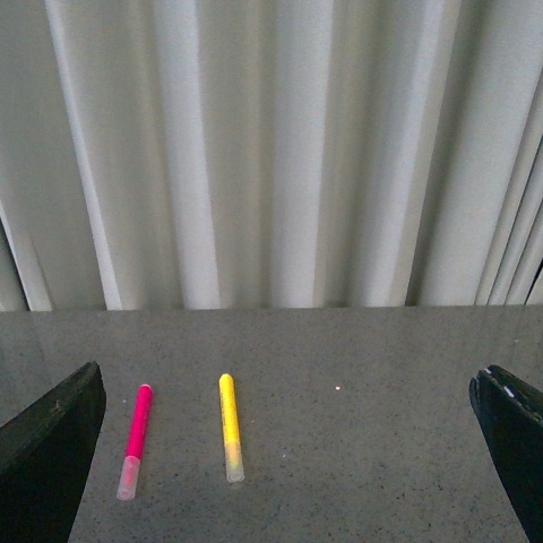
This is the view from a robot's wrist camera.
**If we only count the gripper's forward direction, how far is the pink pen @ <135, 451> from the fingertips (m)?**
Looks like 0.21 m.

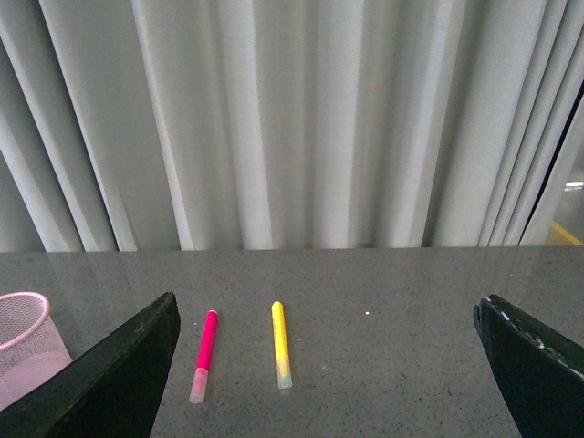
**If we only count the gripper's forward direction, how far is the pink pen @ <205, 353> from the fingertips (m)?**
Looks like 0.22 m.

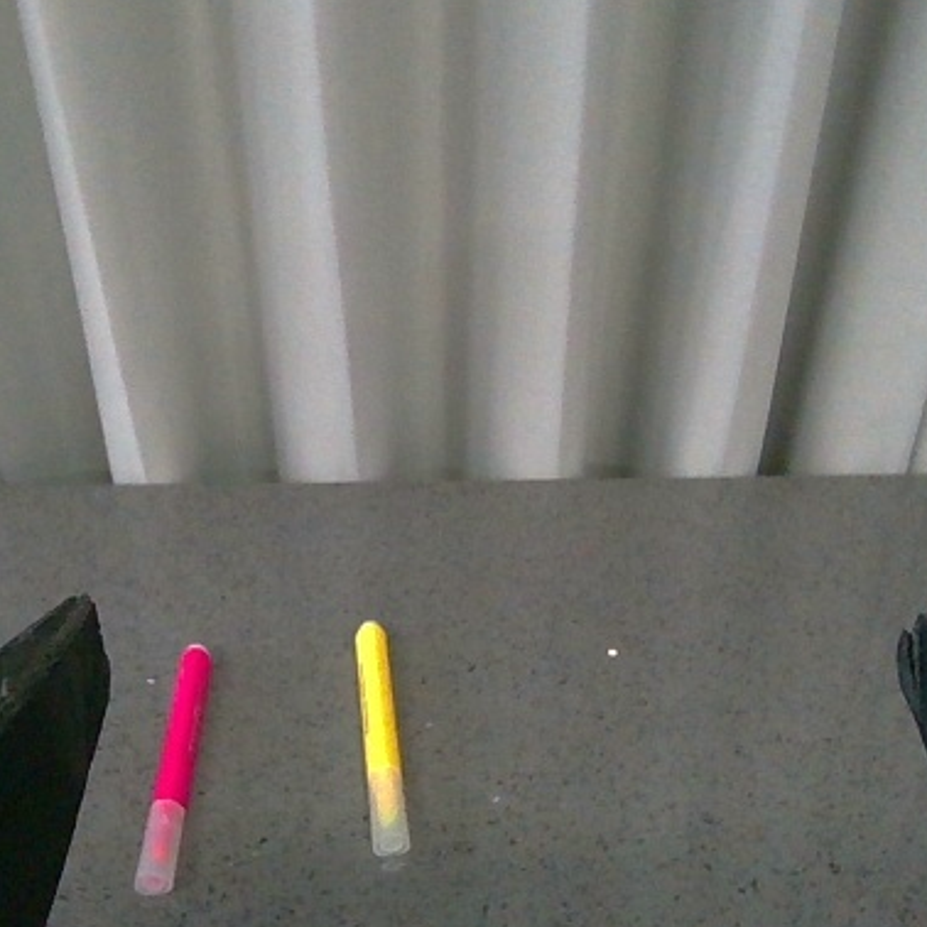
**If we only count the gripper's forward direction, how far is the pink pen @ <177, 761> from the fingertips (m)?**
Looks like 0.22 m.

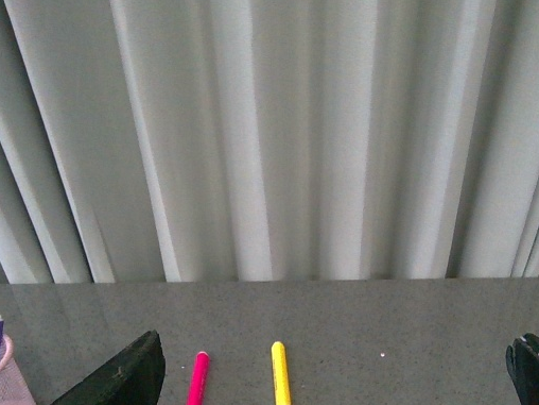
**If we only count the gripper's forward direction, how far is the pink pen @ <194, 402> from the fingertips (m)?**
Looks like 0.22 m.

